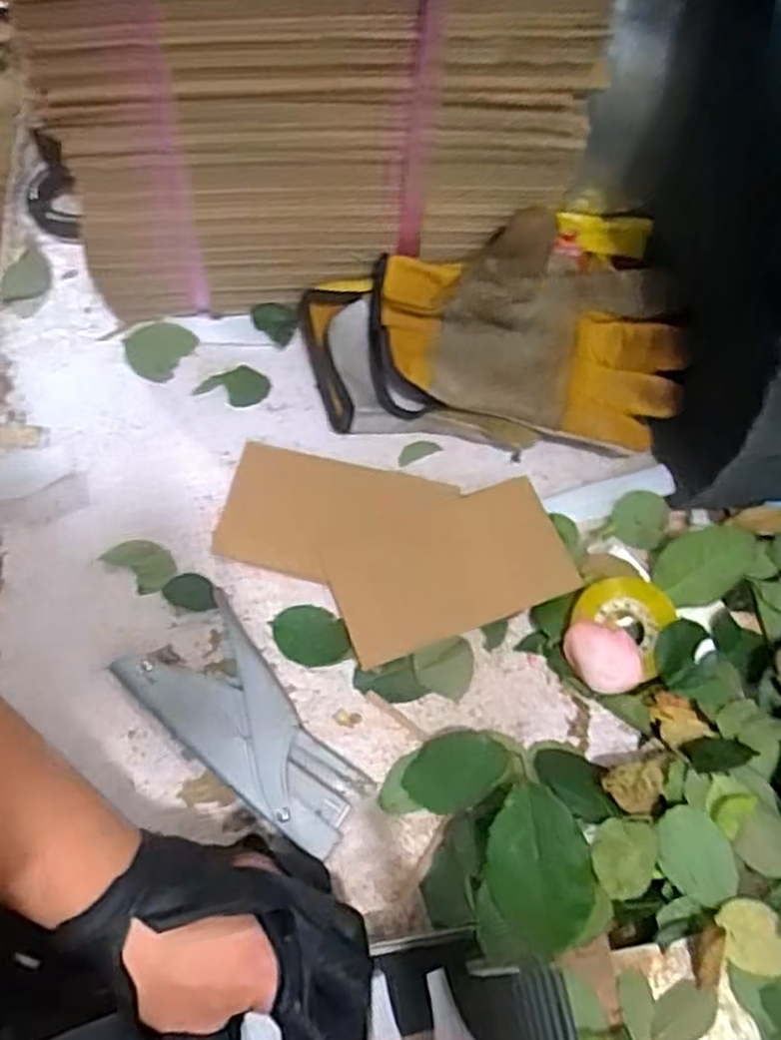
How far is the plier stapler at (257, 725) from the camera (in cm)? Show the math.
Endpoints: (163, 661), (323, 861)
Physical span ≈ 13.9 cm
Span in the image = √((323 - 163)² + (861 - 661)²) = 256 px
Focal length ≈ 800 px
Depth = focal length × physical span / span in the image = 800 × 13.9 / 256 = 43.4 cm
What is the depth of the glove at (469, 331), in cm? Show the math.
Endpoints: (300, 331), (683, 331)
Physical span ≈ 23.3 cm
Span in the image = 683 - 300 = 383 px
Depth = focal length × physical span / span in the image = 800 × 23.3 / 383 = 48.7 cm
